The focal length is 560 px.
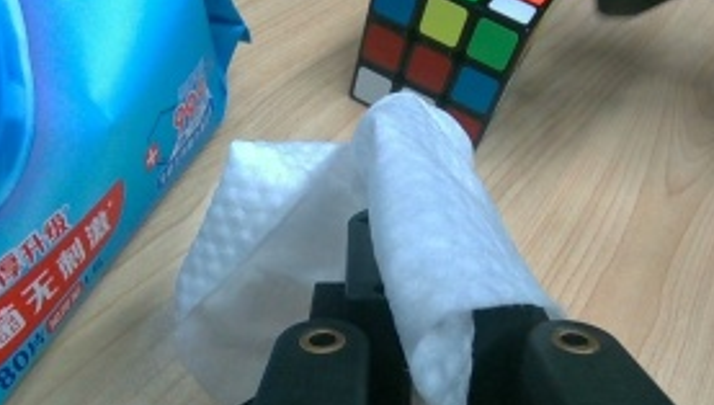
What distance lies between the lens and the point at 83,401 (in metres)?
0.133

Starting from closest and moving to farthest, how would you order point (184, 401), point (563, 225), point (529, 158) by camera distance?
point (184, 401)
point (563, 225)
point (529, 158)

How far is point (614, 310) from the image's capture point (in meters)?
0.186

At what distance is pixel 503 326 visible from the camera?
0.253 feet

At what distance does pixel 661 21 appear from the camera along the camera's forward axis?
0.342 m

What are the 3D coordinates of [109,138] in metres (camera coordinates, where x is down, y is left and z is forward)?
(-0.014, 0.055, 0.125)

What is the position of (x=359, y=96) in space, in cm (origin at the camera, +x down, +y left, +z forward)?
(-4.2, -0.1, 22.9)

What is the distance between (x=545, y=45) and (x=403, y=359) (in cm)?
25.6

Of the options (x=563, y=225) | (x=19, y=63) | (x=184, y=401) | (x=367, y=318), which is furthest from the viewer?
(x=563, y=225)

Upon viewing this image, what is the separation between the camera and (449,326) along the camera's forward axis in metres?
0.076

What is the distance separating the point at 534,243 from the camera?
0.199m

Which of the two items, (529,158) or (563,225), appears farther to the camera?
(529,158)

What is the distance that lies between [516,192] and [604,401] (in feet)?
0.530

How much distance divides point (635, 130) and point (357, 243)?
8.41 inches

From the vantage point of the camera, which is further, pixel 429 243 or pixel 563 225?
pixel 563 225

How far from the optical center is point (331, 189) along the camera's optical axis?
116mm

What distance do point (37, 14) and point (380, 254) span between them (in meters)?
0.087

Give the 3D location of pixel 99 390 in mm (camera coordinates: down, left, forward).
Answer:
(46, 63, 135)

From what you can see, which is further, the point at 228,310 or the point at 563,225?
the point at 563,225

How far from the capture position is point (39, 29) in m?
0.114

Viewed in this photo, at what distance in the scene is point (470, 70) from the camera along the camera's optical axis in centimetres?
20.1

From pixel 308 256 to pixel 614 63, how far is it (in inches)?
9.78

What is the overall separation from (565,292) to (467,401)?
122 millimetres
